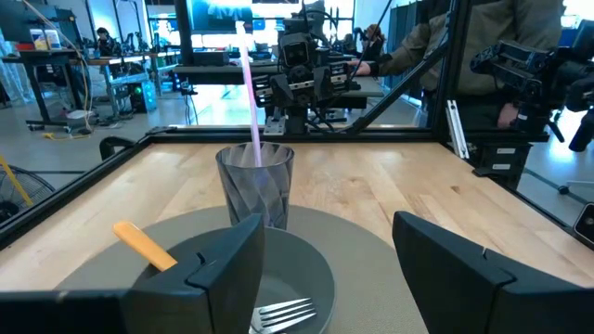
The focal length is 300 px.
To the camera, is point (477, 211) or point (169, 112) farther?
point (169, 112)

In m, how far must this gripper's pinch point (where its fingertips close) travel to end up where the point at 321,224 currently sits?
0.32

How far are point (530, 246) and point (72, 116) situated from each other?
5038mm

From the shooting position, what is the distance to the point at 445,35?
680 mm

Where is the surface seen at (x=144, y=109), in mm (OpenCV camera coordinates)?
(-2492, -986, 4806)

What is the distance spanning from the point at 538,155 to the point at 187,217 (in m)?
3.65

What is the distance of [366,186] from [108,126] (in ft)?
15.20

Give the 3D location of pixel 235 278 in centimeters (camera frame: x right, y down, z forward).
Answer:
(-1.6, 2.6, 7.3)

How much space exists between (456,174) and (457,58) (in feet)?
0.96

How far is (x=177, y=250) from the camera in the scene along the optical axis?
0.28m

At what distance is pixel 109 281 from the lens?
0.32 metres

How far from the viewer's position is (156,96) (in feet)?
17.01

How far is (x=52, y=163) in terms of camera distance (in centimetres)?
303.1

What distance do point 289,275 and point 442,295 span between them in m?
0.24

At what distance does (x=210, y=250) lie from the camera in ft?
0.25

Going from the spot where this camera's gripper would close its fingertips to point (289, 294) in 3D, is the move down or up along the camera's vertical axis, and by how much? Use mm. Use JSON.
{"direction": "down", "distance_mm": 103}

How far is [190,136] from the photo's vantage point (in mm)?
761

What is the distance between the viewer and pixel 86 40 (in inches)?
163.75

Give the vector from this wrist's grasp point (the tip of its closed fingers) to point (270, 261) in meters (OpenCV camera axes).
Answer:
(-0.040, 0.075, 0.201)

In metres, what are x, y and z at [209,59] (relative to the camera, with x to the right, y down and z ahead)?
(-0.349, -0.428, 1.162)

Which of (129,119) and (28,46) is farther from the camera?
(129,119)

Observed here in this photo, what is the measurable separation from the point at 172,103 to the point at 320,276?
5585mm

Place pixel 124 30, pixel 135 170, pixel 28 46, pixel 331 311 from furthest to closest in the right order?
pixel 124 30 → pixel 28 46 → pixel 135 170 → pixel 331 311

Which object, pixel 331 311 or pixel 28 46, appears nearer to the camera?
pixel 331 311

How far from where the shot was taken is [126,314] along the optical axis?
3.6 cm

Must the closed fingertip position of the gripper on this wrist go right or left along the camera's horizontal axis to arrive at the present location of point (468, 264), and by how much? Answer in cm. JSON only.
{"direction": "right", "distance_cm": 2.7}

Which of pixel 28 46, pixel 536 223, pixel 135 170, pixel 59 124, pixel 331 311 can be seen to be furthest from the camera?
pixel 59 124
